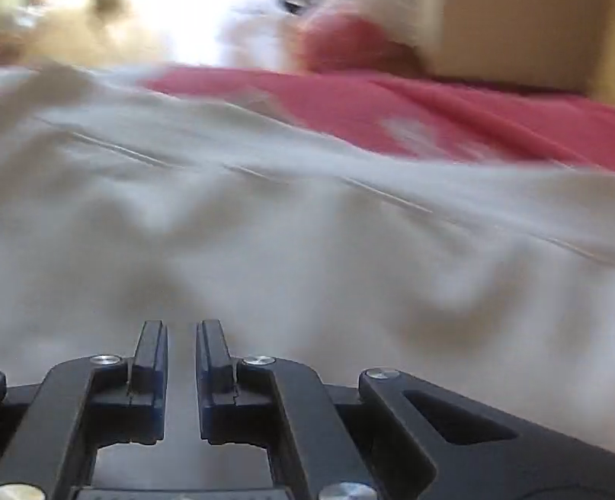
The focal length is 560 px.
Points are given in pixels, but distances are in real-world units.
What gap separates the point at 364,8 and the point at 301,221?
134.0cm

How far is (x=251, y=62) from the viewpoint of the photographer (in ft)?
5.095

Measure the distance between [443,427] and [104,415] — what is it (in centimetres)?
5.4

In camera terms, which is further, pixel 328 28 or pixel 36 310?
pixel 328 28

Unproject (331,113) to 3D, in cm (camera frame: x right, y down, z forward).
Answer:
(1.6, -8.3, 34.7)

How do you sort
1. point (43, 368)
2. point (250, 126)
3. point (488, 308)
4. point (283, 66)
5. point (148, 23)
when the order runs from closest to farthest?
point (43, 368) < point (488, 308) < point (250, 126) < point (283, 66) < point (148, 23)

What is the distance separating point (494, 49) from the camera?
4.152 feet

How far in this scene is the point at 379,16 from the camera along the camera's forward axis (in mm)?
1408

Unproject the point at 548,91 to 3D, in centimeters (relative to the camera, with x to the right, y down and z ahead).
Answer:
(61.8, -37.1, 130.1)

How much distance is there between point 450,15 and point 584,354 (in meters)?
1.209

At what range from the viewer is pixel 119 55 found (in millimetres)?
1616

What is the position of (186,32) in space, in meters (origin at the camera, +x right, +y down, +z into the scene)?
(-0.380, -0.711, 1.740)

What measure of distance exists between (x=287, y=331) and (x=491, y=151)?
18.9cm

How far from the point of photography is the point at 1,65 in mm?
1537

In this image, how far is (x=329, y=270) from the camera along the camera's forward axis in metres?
0.218

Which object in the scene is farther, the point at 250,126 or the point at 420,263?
the point at 250,126

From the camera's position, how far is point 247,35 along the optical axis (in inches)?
67.13

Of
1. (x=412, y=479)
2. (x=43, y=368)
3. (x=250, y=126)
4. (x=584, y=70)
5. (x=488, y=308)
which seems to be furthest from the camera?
(x=584, y=70)

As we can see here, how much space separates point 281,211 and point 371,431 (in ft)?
0.541

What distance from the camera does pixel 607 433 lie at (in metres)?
0.171

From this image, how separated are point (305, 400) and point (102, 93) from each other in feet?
0.996

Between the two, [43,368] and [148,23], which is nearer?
[43,368]

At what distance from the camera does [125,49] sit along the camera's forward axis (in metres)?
1.642
